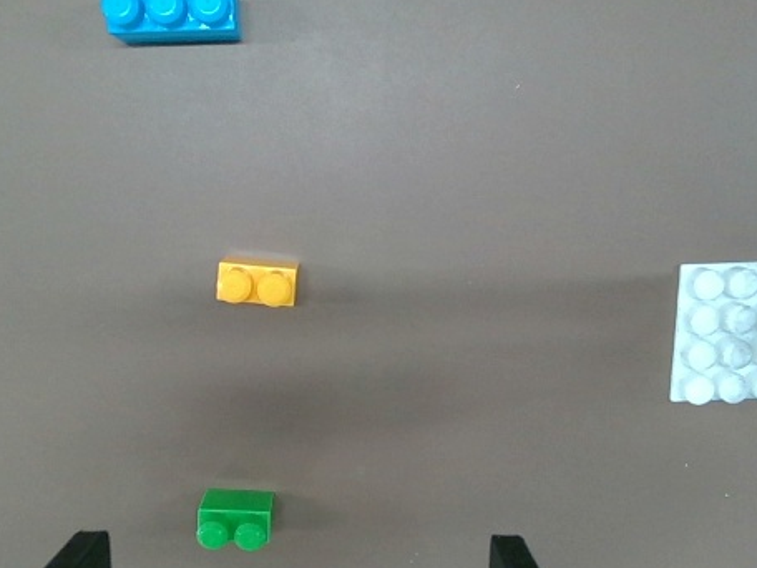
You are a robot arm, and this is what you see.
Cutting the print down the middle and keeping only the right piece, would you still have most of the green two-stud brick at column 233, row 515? no
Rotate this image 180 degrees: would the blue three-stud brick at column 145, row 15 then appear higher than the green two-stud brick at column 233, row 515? no
